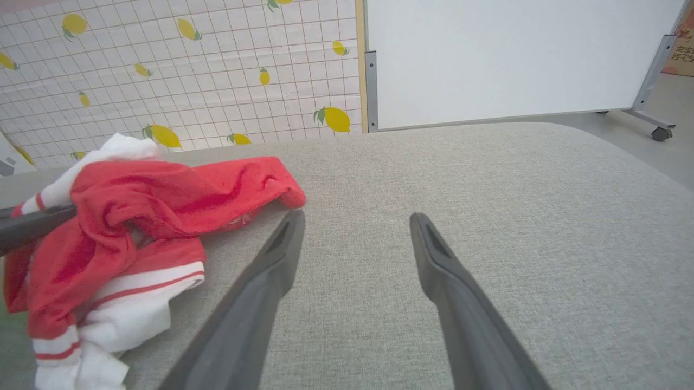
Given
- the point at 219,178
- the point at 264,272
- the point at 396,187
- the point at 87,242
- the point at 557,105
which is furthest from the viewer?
the point at 557,105

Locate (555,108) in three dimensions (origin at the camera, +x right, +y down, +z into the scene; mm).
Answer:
(861, -353, 1090)

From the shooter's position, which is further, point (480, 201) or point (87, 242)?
point (480, 201)

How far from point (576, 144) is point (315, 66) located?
681mm

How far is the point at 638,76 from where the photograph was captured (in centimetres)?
101.9

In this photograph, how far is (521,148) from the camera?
1.110 ft

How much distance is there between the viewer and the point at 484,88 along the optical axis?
1033 millimetres

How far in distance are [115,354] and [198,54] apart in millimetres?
838

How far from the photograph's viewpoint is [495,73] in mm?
1003

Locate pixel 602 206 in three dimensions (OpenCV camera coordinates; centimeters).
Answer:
(23.7, 1.2, 24.3)

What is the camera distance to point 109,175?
0.19 meters

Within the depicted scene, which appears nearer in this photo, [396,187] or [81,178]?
[81,178]

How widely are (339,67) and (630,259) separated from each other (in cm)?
78.2

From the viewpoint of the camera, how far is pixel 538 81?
102.4 cm

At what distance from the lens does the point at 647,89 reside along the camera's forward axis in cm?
103.0

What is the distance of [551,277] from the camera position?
0.19 meters

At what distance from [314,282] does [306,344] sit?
0.137 ft
